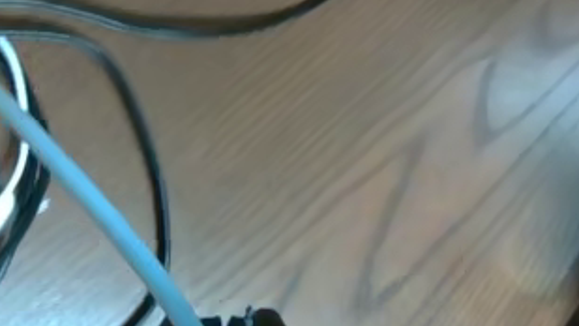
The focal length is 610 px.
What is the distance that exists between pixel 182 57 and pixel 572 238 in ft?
1.08

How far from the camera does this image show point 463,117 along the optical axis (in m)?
0.40

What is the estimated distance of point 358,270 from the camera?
34.7 centimetres

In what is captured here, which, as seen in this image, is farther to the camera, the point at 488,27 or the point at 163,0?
the point at 488,27

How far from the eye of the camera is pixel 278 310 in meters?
0.32

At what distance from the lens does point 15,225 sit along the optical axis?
0.779 ft

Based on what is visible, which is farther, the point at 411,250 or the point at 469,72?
the point at 469,72

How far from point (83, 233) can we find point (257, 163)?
94mm

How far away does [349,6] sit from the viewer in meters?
0.34

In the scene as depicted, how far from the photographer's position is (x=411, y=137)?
371 millimetres

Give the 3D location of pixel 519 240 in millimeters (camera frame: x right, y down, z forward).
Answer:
(153, 52, 430)

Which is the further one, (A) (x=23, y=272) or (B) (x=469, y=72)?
(B) (x=469, y=72)

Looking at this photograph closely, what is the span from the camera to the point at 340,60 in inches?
13.36

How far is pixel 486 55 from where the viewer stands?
411 millimetres

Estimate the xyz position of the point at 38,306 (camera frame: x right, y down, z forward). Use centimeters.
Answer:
(-10.4, 6.0, 24.6)

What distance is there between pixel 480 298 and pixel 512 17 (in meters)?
0.19

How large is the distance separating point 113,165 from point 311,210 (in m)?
0.11

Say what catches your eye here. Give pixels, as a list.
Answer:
- white cable [47,162]
